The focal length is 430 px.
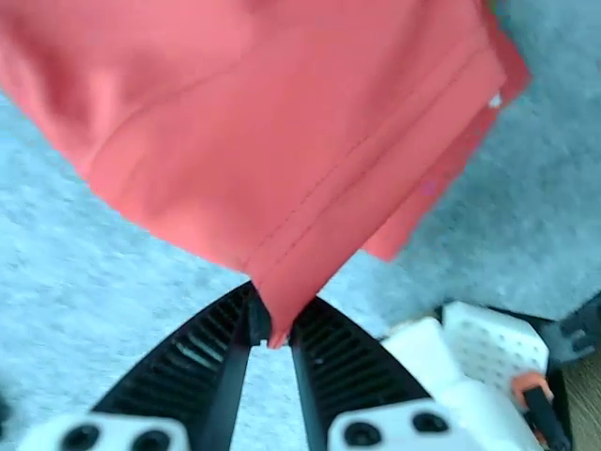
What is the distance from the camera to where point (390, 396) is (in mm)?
85

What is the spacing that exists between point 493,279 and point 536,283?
2.4 centimetres

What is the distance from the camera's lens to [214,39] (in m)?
0.165

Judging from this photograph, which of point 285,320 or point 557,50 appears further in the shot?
point 557,50

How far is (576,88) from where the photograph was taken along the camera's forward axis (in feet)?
0.640

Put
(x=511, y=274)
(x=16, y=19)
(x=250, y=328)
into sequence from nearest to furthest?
1. (x=250, y=328)
2. (x=16, y=19)
3. (x=511, y=274)

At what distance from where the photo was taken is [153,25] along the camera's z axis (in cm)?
16.6

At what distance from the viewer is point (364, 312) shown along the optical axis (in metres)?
0.245

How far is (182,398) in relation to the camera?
0.279 ft

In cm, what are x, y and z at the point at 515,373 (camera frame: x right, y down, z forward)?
(12.5, 8.3, 23.6)

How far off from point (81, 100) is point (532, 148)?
0.204m

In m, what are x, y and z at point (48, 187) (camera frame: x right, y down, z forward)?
(-0.123, -0.018, 0.219)

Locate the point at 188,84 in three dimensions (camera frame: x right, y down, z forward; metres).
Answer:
(-0.040, -0.054, 0.169)

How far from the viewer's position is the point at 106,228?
22.9 cm

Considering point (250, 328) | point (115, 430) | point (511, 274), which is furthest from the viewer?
point (511, 274)

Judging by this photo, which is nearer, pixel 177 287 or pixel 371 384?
pixel 371 384

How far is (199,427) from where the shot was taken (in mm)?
78

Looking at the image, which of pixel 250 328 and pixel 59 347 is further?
pixel 59 347

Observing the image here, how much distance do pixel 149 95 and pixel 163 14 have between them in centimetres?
3.1

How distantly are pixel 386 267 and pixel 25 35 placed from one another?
0.195 metres

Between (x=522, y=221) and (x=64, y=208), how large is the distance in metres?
0.237

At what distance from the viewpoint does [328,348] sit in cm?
10.2
